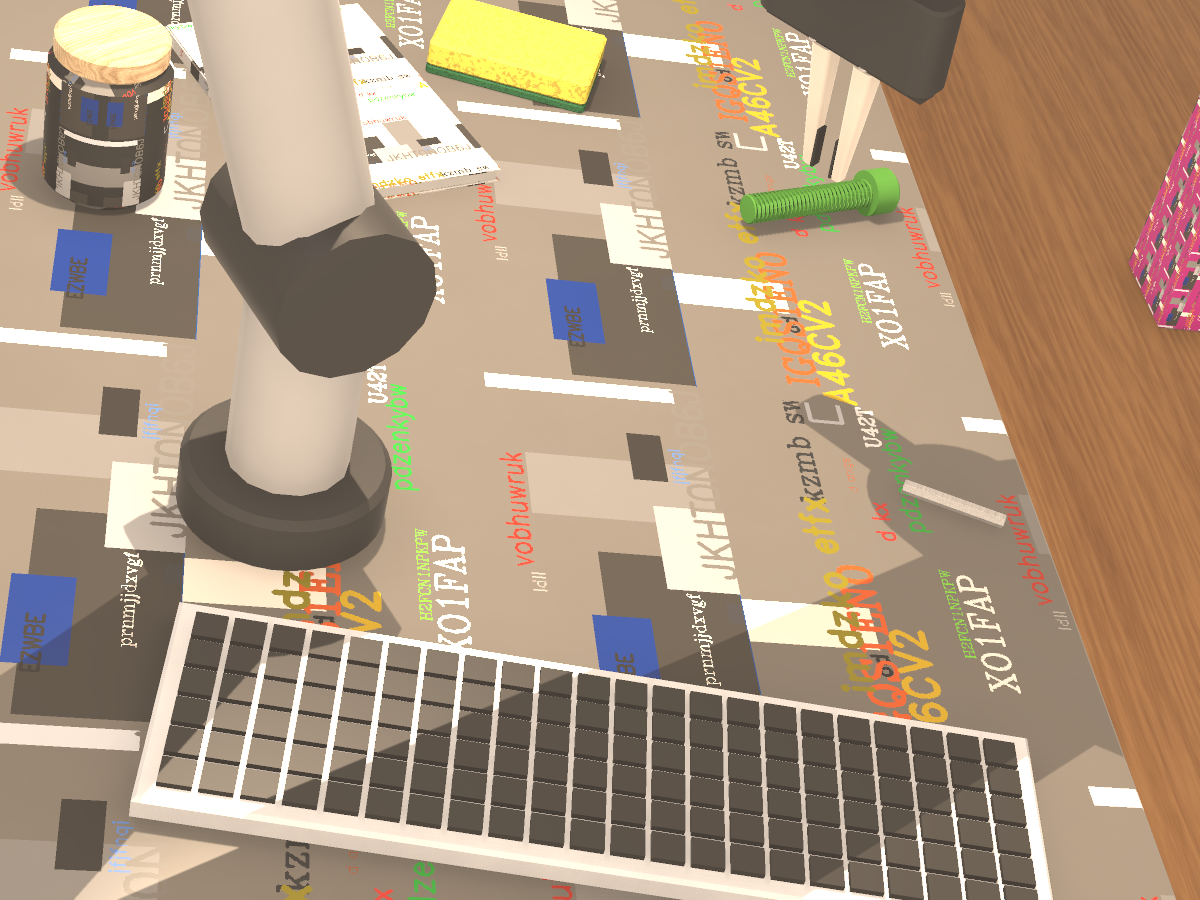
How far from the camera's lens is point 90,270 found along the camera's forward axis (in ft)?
4.35

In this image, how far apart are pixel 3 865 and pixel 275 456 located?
9.93 inches

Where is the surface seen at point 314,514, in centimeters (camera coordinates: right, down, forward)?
(-14.5, 3.3, 115.3)

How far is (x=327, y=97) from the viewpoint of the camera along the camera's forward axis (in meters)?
1.00

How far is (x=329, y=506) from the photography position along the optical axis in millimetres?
1159

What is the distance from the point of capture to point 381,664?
1111 mm

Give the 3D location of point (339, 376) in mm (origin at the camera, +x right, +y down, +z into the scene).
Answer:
(-128, -36, 1119)

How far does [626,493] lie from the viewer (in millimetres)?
1268

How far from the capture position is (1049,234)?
2775mm

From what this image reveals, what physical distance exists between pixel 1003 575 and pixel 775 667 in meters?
0.17

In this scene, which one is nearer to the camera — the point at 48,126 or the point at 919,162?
the point at 48,126

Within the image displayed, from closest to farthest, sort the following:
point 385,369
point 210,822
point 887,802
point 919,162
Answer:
point 210,822 < point 887,802 < point 385,369 < point 919,162

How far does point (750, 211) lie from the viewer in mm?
1484

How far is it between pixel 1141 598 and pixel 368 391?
1210 millimetres

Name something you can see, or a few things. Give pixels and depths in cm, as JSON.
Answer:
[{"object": "sponge", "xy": [516, 54], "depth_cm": 156.2}, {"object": "bolt", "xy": [826, 198], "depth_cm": 150.7}]

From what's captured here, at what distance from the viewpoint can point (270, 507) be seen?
1.15 meters

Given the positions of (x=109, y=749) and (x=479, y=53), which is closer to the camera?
(x=109, y=749)
